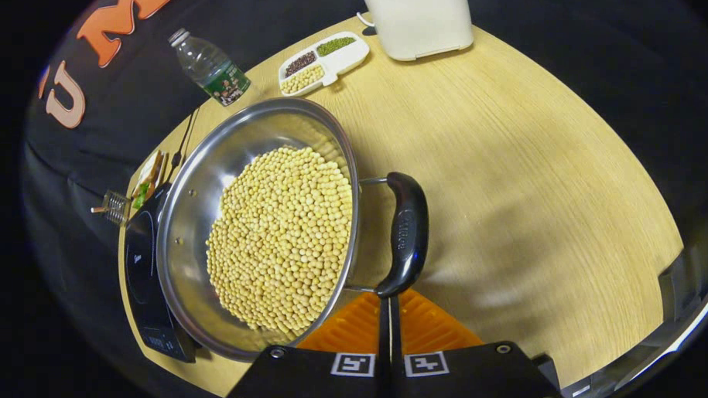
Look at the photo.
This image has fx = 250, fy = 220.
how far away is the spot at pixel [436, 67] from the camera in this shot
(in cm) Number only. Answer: 24.4
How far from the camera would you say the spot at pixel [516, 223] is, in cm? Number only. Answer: 14.8
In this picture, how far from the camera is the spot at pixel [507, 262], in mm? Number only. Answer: 141
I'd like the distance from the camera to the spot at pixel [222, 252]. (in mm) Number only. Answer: 249
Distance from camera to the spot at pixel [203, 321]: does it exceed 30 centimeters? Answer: Nope.
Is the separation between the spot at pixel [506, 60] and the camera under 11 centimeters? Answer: Nope.
